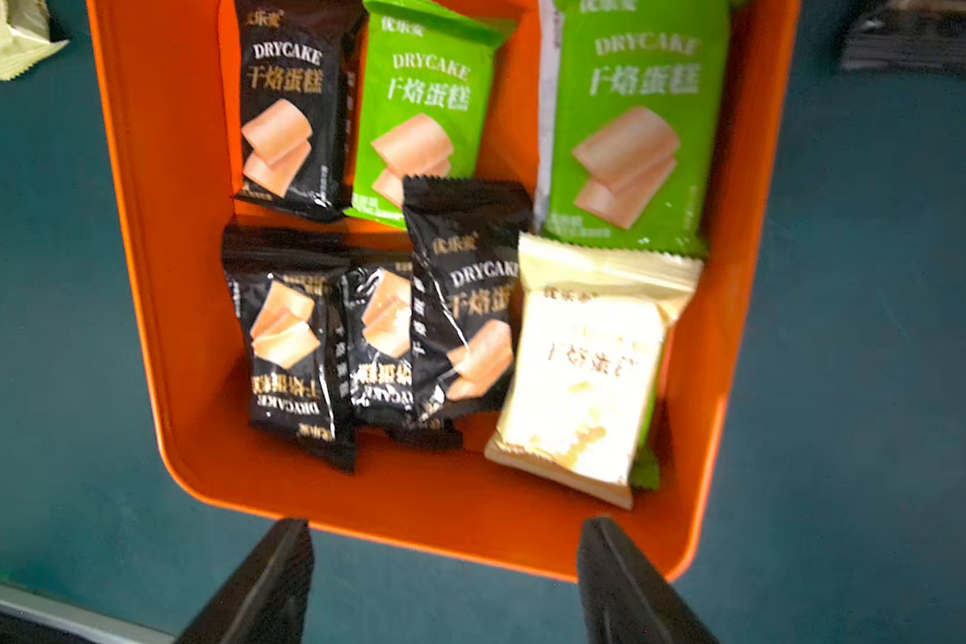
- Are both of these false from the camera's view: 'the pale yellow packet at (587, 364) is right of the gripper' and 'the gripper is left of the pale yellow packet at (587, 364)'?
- No.
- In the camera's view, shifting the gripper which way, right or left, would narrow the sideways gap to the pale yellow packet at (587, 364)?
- Right.
